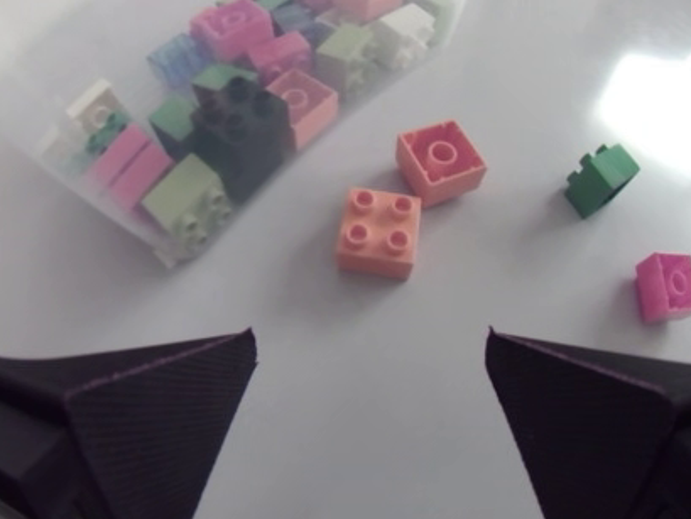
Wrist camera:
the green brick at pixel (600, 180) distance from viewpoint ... 6 in
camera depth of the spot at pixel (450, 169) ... 7 in
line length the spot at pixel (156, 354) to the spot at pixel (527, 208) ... 7 in
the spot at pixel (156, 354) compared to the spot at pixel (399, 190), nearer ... The spot at pixel (156, 354)
